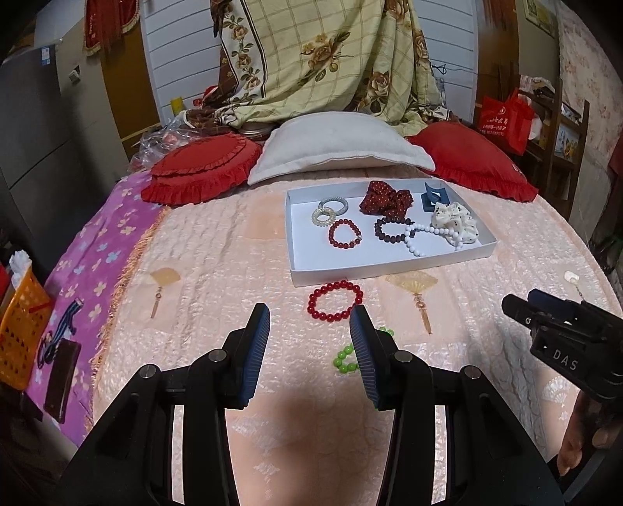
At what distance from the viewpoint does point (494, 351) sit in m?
0.21

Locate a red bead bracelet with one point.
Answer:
(334, 301)

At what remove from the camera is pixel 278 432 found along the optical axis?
18.8cm

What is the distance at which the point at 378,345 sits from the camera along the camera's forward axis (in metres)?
0.08

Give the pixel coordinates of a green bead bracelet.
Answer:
(345,359)

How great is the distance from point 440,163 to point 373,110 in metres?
0.57

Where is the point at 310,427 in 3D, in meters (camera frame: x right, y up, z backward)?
(0.002, -0.169, -0.191)

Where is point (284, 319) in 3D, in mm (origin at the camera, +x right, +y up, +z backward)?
(-30, -78, -285)

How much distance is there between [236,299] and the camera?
0.31m

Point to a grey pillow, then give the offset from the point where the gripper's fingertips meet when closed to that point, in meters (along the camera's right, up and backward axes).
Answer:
(338, 148), offset (0.067, 0.267, -0.353)

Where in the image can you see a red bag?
(506, 120)

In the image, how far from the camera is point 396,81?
0.79m

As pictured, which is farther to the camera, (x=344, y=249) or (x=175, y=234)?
(x=175, y=234)

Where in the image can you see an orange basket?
(19, 323)

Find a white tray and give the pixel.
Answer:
[350, 268]

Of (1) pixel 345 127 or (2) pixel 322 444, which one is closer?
(2) pixel 322 444

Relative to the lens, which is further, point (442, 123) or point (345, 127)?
point (442, 123)

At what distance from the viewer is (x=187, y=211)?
0.49 m

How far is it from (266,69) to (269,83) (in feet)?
0.28

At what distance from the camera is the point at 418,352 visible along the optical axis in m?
0.24

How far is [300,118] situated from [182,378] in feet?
2.15

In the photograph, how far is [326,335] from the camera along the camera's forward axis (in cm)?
26.6

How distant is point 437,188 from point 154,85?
4.595 ft
